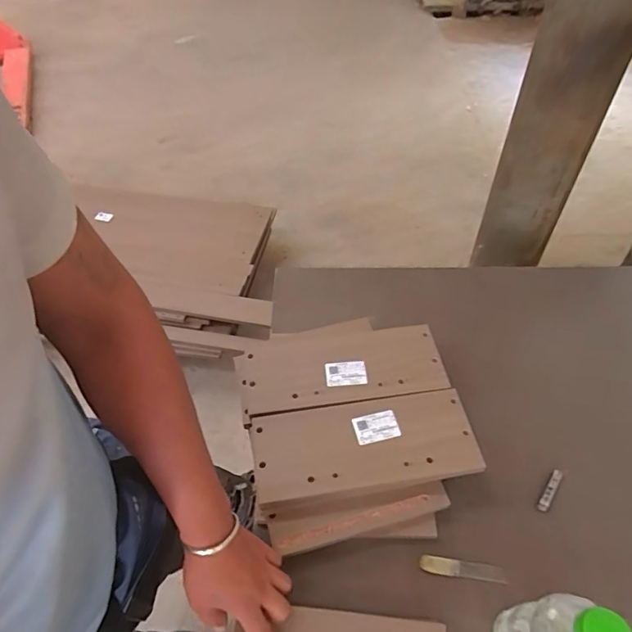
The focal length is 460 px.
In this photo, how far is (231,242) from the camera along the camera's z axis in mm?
1534

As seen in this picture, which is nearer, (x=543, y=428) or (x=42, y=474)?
(x=42, y=474)

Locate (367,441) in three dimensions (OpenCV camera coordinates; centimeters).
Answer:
(7.0, 17.1, 62.6)

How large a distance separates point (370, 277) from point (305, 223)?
107.4cm

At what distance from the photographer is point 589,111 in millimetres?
859

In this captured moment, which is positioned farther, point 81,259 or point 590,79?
point 590,79

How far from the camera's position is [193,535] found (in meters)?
0.462

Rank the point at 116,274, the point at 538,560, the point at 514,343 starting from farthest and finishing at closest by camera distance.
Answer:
the point at 514,343
the point at 538,560
the point at 116,274

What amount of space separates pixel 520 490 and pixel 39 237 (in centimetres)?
65.7

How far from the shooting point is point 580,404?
0.717 metres

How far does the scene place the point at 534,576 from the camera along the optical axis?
581mm

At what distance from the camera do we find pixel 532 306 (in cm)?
84.3

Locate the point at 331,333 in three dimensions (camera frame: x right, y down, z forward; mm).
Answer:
(26, 29, 747)

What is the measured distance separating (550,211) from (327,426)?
686 mm

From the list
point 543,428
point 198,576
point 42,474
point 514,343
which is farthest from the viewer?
point 514,343

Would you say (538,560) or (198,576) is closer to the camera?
(198,576)

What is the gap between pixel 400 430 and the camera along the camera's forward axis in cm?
63.2

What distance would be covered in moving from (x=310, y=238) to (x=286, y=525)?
1.432 meters

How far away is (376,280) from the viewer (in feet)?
2.971

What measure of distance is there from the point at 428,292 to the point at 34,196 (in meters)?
0.725

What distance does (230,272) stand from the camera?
144.2cm

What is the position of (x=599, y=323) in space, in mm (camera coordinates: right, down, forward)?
(486, 13, 789)

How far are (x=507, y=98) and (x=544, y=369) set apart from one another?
194.8 centimetres
